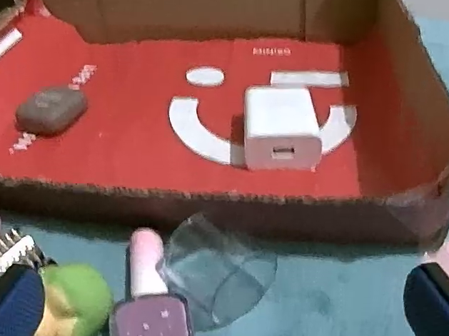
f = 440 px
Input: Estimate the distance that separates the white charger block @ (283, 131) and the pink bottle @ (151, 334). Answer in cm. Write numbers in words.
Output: Fourteen centimetres.
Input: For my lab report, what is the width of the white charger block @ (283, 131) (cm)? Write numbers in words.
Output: Four centimetres.
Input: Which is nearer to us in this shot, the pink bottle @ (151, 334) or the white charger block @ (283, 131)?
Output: The pink bottle.
